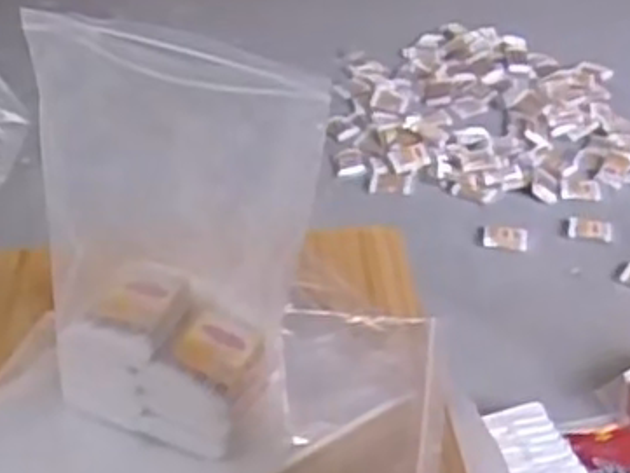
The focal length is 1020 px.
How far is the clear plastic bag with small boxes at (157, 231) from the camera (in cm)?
59.3
